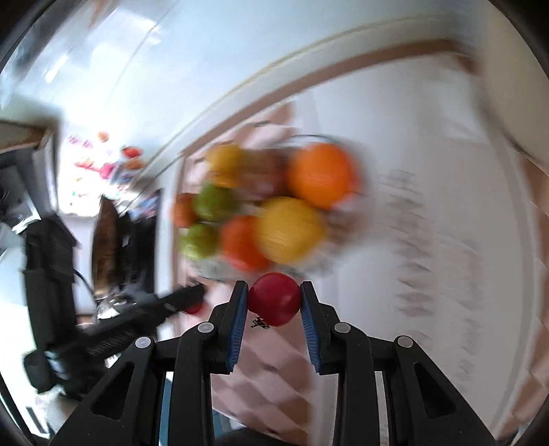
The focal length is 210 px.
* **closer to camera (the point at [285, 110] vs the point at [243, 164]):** The point at [243, 164].
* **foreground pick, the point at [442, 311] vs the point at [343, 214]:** The point at [442, 311].
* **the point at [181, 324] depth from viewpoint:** 15 inches.
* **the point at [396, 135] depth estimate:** 8 inches.
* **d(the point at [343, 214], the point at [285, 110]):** 8 inches.
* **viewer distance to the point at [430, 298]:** 6 inches.
